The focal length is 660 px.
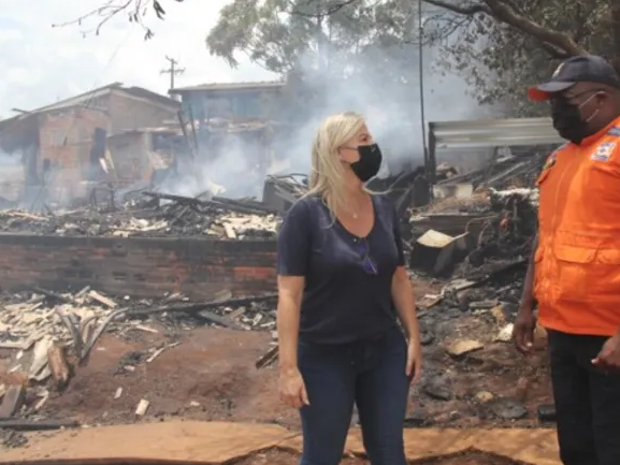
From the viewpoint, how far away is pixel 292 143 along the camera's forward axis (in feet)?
14.0

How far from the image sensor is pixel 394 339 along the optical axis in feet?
8.79

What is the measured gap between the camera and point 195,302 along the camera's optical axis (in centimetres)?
481

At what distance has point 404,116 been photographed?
436 cm

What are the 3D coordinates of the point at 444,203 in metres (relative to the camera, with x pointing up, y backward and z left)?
(0.21, -4.72, -0.97)

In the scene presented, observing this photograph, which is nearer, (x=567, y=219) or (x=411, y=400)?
(x=567, y=219)

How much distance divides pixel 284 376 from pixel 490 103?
2.78 m

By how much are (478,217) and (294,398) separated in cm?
270

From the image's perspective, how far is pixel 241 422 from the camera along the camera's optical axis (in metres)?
4.24

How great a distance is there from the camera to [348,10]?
14.3 ft

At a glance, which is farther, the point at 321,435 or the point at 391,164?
the point at 391,164

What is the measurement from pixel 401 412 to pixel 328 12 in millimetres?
2740

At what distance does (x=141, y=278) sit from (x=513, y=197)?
2705 millimetres

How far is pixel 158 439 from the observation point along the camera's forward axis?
160 inches

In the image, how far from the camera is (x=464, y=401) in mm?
4300

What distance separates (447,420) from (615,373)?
2.05 m

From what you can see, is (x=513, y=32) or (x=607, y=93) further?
(x=513, y=32)

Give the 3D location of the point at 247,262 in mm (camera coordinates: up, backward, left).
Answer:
(-217, -4816, 443)

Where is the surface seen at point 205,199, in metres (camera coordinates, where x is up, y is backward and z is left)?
(0.23, -4.59, 0.70)

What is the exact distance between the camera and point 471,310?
183 inches

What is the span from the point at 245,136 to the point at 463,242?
171 cm
